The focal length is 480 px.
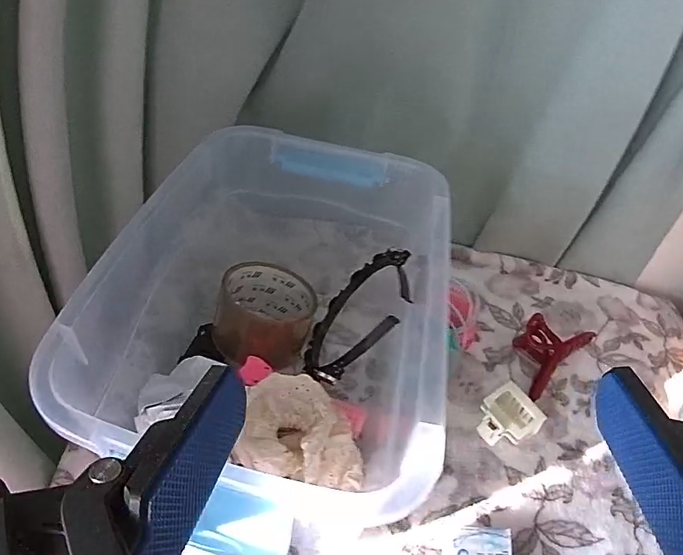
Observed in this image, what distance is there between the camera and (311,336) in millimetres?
447

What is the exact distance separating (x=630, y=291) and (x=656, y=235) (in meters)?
0.09

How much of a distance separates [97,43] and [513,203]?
443 mm

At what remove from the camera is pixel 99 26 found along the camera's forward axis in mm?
318

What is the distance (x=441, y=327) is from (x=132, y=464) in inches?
8.30

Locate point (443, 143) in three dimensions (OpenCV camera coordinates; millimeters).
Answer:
(103, -137, 468)

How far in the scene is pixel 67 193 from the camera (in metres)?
0.33

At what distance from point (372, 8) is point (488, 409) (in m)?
0.37

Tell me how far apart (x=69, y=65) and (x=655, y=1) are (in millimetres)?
498

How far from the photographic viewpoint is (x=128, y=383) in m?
0.30

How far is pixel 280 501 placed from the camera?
0.19 m

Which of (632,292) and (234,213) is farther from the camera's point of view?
(632,292)

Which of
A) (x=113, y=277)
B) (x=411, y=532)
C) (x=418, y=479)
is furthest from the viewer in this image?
(x=411, y=532)

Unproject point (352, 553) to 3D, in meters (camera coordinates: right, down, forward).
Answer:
(0.001, 0.203, 0.309)

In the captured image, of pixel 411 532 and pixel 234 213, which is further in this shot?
pixel 234 213

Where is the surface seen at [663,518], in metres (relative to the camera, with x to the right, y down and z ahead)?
(0.058, 0.048, 0.067)

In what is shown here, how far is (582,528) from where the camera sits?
32.4 centimetres

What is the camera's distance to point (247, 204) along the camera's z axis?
44.7 centimetres

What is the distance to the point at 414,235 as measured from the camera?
0.40 m

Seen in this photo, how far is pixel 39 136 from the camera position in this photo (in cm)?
27.9

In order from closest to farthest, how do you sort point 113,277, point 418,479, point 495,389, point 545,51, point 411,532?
point 418,479 → point 113,277 → point 411,532 → point 545,51 → point 495,389

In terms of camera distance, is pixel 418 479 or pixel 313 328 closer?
pixel 418 479

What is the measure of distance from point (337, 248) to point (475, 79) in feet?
0.81
